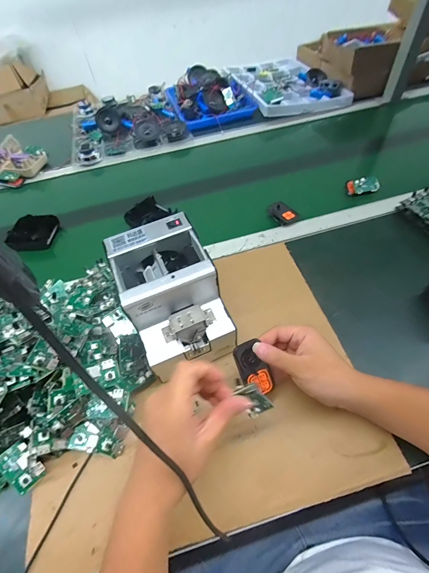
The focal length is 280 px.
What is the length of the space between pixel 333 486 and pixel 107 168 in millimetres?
918

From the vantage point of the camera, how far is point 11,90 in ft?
5.27

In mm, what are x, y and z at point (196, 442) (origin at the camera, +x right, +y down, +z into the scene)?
(-17, 141, 252)

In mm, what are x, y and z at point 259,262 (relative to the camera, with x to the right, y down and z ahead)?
(82, -45, 511)

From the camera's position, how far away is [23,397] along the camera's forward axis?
38.7 centimetres

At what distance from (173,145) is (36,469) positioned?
2.708ft

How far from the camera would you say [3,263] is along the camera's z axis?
19.5 centimetres

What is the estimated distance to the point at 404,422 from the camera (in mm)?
310

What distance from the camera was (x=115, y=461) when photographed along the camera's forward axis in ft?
1.17

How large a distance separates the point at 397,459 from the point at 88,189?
0.97 m

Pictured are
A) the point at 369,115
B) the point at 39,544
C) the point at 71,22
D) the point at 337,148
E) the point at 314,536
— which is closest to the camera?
the point at 39,544

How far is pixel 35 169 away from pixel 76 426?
73.1cm

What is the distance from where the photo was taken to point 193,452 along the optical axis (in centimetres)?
25.0

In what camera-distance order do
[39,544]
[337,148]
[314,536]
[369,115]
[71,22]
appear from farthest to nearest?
[71,22]
[337,148]
[369,115]
[314,536]
[39,544]

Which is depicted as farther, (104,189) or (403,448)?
(104,189)

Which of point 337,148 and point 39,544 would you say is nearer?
point 39,544

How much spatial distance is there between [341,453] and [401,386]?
0.367 ft

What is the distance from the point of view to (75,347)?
38.4 cm

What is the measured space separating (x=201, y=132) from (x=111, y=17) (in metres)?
1.75

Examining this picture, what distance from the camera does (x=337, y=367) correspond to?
0.33 meters

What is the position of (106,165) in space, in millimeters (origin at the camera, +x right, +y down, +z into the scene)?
(-317, -356, 819)

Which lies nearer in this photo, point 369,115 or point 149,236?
point 149,236

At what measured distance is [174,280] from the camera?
1.136 feet
